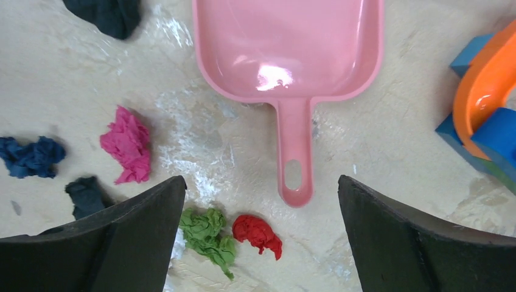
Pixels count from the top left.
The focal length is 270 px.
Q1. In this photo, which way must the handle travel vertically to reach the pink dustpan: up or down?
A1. up

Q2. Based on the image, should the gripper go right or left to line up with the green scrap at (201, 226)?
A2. left

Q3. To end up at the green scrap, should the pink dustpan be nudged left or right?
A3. left

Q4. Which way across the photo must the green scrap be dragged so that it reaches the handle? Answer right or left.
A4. right

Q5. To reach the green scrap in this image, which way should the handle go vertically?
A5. down

